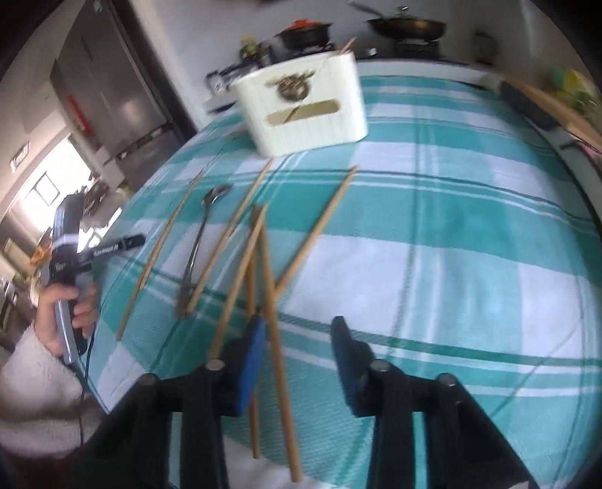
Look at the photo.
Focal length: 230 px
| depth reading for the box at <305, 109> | 24.5 cm |
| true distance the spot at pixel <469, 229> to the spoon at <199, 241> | 27.0 cm |
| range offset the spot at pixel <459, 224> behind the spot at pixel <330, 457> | 6.5 cm |
